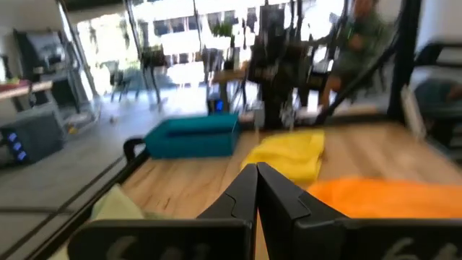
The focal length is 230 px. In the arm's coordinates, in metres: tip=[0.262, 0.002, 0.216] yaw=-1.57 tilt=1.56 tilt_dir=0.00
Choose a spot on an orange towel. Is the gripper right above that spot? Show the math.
Orange towel: pixel (364, 198)
Where the gripper would land: below the picture
Gap right in the picture ≈ 0.196 m
Gap up in the picture ≈ 0.241 m
Picture right, in the arm's axes = (cos(yaw), sin(yaw)) = (cos(-1.57), sin(-1.57)) = (0.001, -1.000)
Picture up, in the arm's axes = (-sin(yaw), cos(yaw)) = (1.000, 0.001)
Move = gap right × picture right + gap up × picture up = 0.196 × (0.001, -1.000) + 0.241 × (1.000, 0.001) = (0.241, -0.196) m
New position = tip + move = (0.262, 0.002) + (0.241, -0.196) = (0.503, -0.194) m
Length of the move = √(0.241² + (-0.196)²) = 0.311 m
Lined up (within 0.02 m)? 0.311 ≥ 0.02, so no
